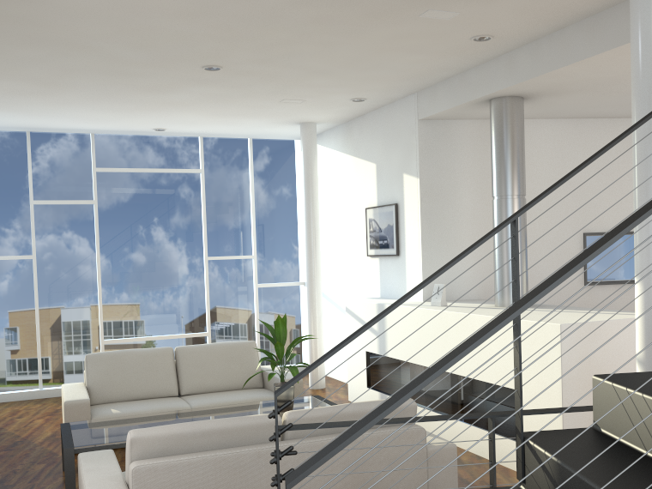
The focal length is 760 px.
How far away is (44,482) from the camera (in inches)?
169

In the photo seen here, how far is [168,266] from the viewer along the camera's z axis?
745cm

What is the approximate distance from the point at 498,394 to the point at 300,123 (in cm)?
351

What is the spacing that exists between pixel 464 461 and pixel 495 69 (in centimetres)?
238

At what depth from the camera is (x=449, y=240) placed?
570cm

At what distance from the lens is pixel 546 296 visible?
576 centimetres

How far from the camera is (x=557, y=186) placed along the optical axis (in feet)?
7.44

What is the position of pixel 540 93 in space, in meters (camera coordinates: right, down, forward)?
(1.37, -0.96, 4.82)

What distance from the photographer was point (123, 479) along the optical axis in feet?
10.1

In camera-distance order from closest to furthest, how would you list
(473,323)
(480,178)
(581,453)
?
(581,453) → (473,323) → (480,178)

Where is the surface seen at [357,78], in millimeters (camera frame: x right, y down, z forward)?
(214, -1118, 5189)

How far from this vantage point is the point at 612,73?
4.29 m

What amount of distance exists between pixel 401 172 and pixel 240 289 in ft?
8.16

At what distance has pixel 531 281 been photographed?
5755 millimetres

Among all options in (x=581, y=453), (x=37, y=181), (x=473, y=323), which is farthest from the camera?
(x=37, y=181)

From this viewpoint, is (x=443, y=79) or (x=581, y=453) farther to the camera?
(x=443, y=79)

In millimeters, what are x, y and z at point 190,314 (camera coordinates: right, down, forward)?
(-1324, 689, 7517)

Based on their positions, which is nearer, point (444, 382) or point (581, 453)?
point (581, 453)

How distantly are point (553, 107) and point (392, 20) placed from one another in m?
1.90

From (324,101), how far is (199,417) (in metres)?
2.68

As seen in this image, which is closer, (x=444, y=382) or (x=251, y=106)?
(x=444, y=382)

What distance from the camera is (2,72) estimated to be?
4.81m

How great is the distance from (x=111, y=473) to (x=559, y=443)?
191cm
